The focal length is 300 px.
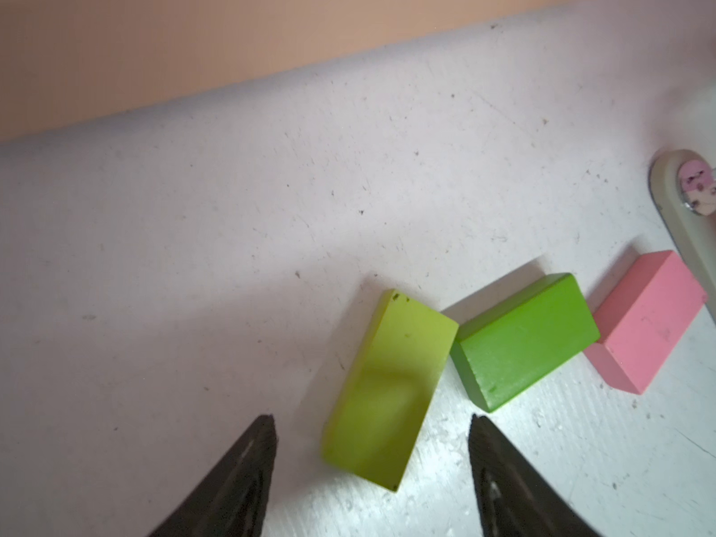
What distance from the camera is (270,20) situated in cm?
9.7

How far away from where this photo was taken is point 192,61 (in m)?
0.100

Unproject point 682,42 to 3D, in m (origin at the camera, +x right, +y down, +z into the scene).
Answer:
(0.189, -0.123, 0.165)

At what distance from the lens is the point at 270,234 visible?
118 mm

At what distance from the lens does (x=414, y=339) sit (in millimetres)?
109

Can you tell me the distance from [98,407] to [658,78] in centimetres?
29.7

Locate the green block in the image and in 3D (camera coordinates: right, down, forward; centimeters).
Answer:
(523, 338), at (6.5, 2.6, 11.6)

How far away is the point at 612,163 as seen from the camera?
148mm

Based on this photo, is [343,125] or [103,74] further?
[343,125]

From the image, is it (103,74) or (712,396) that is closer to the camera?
(103,74)

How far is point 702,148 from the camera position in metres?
0.160

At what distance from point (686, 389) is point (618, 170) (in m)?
0.107

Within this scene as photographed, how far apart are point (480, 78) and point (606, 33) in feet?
0.280

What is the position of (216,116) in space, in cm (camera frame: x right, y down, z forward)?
(-5.5, -5.6, 11.9)

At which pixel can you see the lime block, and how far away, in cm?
(385, 385), 10.6 cm

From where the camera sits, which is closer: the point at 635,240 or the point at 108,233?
the point at 108,233

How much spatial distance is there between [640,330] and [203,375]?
0.583 ft

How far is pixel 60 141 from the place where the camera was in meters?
0.110

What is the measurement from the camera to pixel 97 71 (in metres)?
0.091
